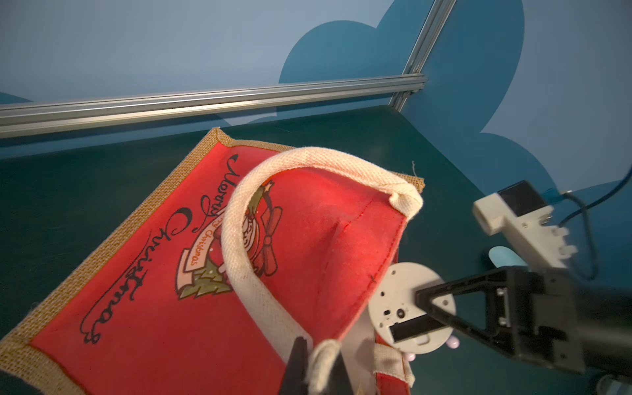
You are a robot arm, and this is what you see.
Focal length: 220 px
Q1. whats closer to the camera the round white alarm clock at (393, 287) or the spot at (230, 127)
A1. the round white alarm clock at (393, 287)

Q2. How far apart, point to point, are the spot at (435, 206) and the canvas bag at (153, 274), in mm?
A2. 515 millimetres

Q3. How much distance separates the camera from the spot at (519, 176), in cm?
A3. 51.0 centimetres

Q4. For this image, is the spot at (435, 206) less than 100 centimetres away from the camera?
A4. yes

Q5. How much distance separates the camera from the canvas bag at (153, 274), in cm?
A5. 26.4 centimetres

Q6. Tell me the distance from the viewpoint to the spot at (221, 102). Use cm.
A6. 44.1 centimetres

